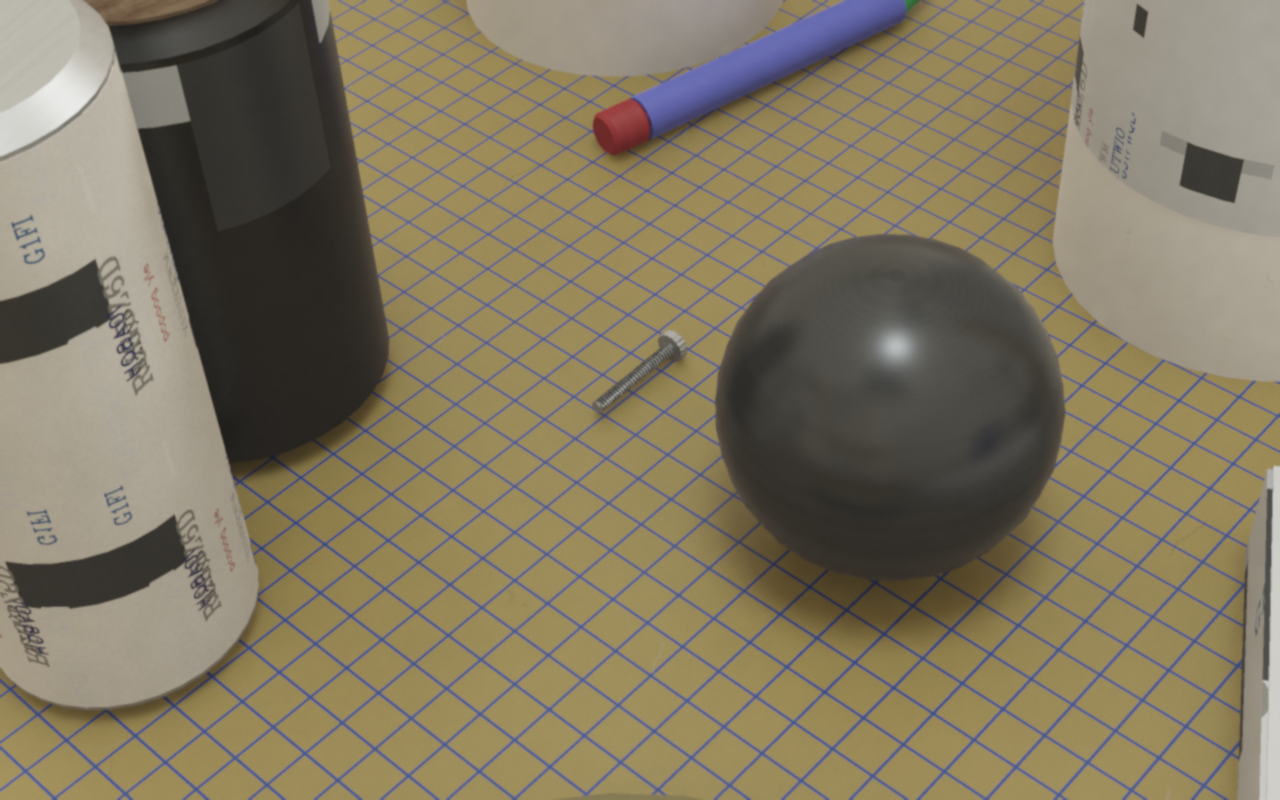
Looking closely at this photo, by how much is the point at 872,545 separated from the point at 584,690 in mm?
63

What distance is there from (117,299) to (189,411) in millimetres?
34

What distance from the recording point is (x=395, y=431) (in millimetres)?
424

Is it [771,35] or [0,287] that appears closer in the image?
[0,287]

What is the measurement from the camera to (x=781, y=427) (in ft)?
1.149

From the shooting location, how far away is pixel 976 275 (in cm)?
35.6

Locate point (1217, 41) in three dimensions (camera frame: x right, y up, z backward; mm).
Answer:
(111, 69, -373)

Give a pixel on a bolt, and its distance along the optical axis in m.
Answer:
(666, 350), 0.432 m

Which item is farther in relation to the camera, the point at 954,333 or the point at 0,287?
the point at 954,333

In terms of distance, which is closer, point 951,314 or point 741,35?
point 951,314

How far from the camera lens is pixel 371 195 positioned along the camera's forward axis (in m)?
0.484

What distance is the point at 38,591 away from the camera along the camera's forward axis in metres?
0.343

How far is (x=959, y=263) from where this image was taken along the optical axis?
0.358m

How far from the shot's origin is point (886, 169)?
1.583 ft

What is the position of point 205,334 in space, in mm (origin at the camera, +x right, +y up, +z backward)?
(-86, 13, -385)

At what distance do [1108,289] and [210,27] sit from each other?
0.669 ft

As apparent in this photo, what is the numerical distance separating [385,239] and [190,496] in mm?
137

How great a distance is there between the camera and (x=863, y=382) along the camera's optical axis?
1.124 feet
